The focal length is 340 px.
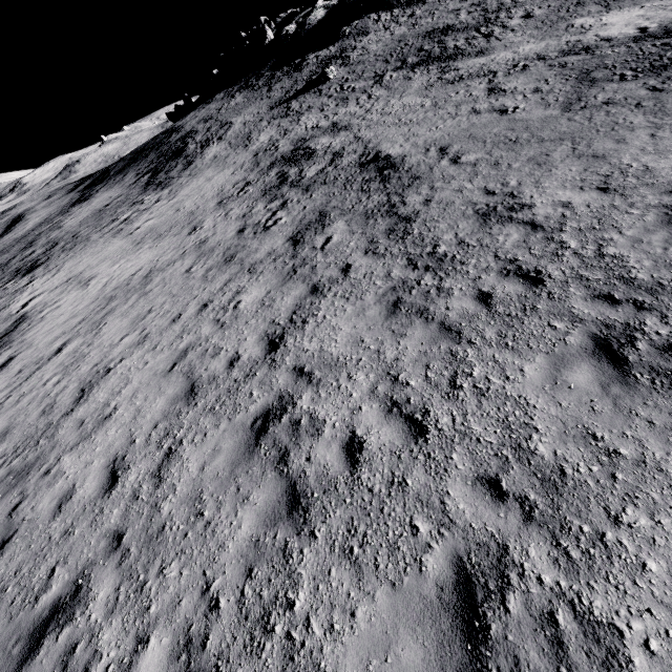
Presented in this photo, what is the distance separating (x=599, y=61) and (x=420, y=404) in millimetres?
20555

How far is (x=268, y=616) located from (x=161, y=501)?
284cm

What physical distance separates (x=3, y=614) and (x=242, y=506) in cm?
397

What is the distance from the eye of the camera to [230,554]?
468 centimetres

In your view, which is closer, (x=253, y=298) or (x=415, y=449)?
(x=415, y=449)

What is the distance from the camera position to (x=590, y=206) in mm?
8156

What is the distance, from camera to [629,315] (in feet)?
18.0

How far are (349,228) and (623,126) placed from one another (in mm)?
9303

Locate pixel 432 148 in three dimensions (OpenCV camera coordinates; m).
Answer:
(4.36, -8.51, 15.26)

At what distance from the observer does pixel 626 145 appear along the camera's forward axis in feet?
32.4

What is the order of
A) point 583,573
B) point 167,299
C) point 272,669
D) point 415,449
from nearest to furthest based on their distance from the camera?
point 583,573
point 272,669
point 415,449
point 167,299

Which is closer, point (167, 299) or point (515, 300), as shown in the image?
point (515, 300)

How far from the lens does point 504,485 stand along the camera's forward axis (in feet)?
13.9

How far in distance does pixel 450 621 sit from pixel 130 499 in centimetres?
546

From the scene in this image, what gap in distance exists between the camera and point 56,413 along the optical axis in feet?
29.5

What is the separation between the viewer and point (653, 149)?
9195 millimetres

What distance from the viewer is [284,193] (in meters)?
17.9

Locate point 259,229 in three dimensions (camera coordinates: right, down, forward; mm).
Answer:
(-3383, -4736, 14930)

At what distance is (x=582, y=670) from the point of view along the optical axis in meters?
2.94

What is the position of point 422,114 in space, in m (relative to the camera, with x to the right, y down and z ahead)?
(4.98, -12.71, 19.33)

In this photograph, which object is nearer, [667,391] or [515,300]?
[667,391]

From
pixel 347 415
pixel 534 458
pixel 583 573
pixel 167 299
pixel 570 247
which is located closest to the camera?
pixel 583 573

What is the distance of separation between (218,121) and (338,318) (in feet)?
160
